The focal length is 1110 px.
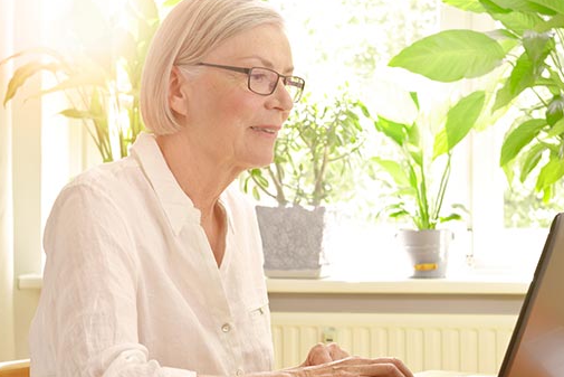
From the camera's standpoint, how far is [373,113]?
342cm

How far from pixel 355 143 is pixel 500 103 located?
68 cm

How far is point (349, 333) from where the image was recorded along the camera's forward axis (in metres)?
3.26

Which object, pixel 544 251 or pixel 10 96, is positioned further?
pixel 10 96

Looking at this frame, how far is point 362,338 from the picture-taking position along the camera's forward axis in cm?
325

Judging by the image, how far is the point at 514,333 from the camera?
113cm

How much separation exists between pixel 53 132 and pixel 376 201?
1095 mm

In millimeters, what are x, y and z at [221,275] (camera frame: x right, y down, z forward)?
(-93, 135, 1715)

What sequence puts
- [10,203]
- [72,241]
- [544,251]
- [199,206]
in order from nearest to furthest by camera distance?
[544,251], [72,241], [199,206], [10,203]

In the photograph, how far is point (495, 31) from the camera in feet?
9.72

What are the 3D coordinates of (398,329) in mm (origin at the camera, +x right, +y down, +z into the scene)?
(341, 413, 3234)

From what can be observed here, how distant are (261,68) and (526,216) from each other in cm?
205

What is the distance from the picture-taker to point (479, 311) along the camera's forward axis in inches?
129

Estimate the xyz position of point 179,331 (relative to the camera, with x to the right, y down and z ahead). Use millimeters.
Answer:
(-147, 205, 1590)

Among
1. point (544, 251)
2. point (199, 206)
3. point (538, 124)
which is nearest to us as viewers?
point (544, 251)

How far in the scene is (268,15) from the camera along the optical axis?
1690 mm

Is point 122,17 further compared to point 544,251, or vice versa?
point 122,17

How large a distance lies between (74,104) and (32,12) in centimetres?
31

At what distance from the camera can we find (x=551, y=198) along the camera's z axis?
3151mm

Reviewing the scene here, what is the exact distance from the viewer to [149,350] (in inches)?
62.0

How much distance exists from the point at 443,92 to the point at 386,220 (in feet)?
1.68

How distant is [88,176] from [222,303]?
282 millimetres

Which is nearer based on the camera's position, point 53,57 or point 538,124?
point 538,124
